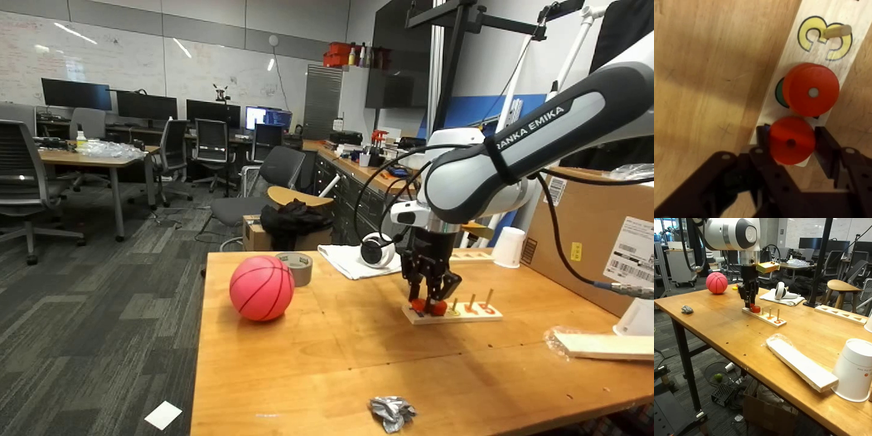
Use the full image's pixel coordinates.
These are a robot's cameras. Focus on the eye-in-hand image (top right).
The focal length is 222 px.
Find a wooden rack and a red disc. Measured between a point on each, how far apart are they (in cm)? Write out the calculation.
Wooden rack: pixel (792, 57), depth ≈ 16.9 cm
Red disc: pixel (800, 142), depth ≈ 16.1 cm
Gap in the image plane ≈ 6.3 cm
Depth gap = 16.9 - 16.1 = 0.8 cm
Total distance = √(gap in the image plane² + depth gap²) = √(6.3² + 0.8²) = 6.4 cm
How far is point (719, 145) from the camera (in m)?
0.198
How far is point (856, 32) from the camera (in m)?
0.162
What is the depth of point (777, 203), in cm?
7.9
